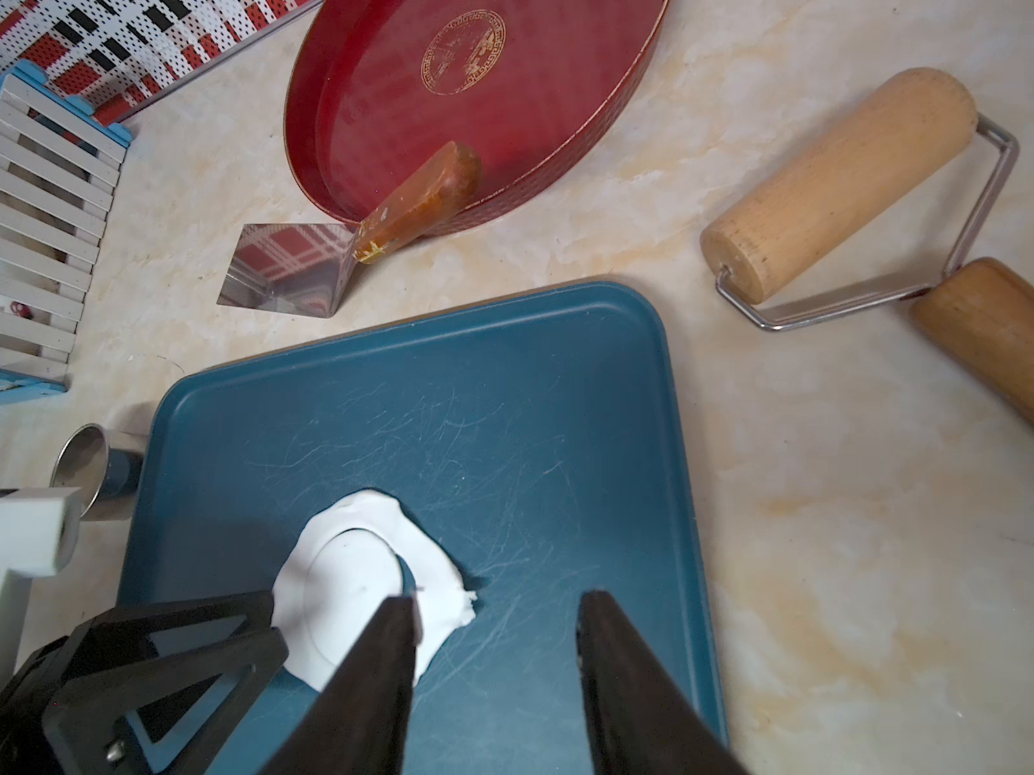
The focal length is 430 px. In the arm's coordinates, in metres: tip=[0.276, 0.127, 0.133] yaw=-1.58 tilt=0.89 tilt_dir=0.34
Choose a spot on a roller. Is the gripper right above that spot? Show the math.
Roller: pixel (980, 313)
Spot straight below the gripper: (592, 590)
Gap right in the picture ~ 0.143 m
Gap up in the picture ~ 0.087 m
Picture right, in the arm's axes = (cos(yaw), sin(yaw)) = (cos(-1.58), sin(-1.58)) = (-0.009, -1.000)
Picture up, in the arm's axes = (-sin(yaw), cos(yaw)) = (1.000, -0.009)
Move = gap right * picture right + gap up * picture up = 0.143 * (-0.009, -1.000) + 0.087 * (1.000, -0.009) = (0.086, -0.144) m
New position = tip + move = (0.276, 0.127) + (0.086, -0.144) = (0.362, -0.017) m
Length of the move = sqrt(0.086**2 + (-0.144)**2) = 0.168 m
Lined up (within 0.02 m)? 0.168 >= 0.02, so no
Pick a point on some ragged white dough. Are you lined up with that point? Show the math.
Ragged white dough: pixel (338, 577)
Spot straight below the gripper: (592, 590)
Gap right in the picture ~ -0.138 m
Gap up in the picture ~ 0.003 m
Picture right, in the arm's axes = (cos(yaw), sin(yaw)) = (cos(-1.58), sin(-1.58)) = (-0.009, -1.000)
Picture up, in the arm's axes = (-sin(yaw), cos(yaw)) = (1.000, -0.009)
Move = gap right * picture right + gap up * picture up = -0.138 * (-0.009, -1.000) + 0.003 * (1.000, -0.009) = (0.004, 0.138) m
New position = tip + move = (0.276, 0.127) + (0.004, 0.138) = (0.280, 0.265) m
Length of the move = sqrt(0.004**2 + 0.138**2) = 0.138 m
Lined up (within 0.02 m)? 0.138 >= 0.02, so no
